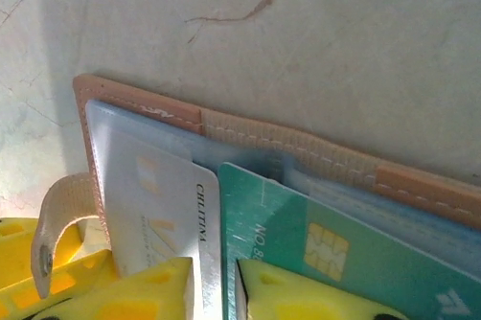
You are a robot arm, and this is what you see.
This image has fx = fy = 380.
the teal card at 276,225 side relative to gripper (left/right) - right
